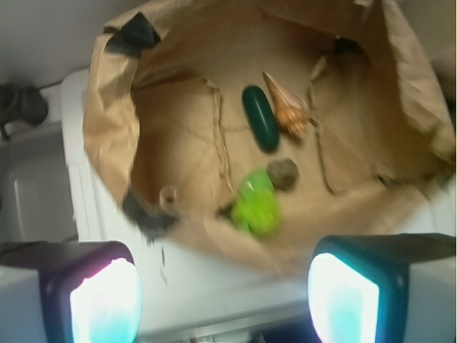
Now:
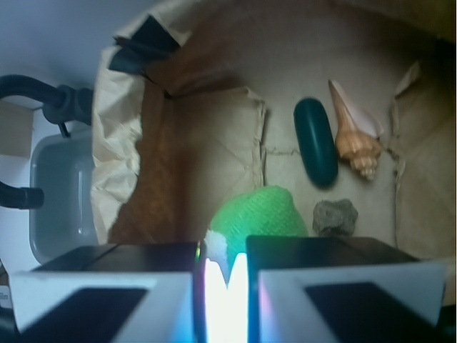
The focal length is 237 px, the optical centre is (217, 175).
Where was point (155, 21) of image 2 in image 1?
[144, 18]
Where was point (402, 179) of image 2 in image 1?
[322, 137]
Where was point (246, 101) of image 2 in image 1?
[204, 89]
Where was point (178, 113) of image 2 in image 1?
[139, 104]
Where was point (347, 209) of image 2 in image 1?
[291, 163]
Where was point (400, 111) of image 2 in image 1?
[315, 91]
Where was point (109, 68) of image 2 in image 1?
[104, 52]
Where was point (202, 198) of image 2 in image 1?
[173, 175]
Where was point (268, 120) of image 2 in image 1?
[222, 104]
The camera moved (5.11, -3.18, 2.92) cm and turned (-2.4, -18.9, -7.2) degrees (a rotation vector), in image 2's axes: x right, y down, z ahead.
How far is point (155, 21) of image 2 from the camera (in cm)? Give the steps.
Same point in image 1: (144, 18)
Lens distortion: too large to triangulate
Estimated depth ~ 13.0 cm
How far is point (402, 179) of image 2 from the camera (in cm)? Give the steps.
Same point in image 1: (322, 137)
Lens distortion: too large to triangulate
Estimated depth ~ 16.7 cm
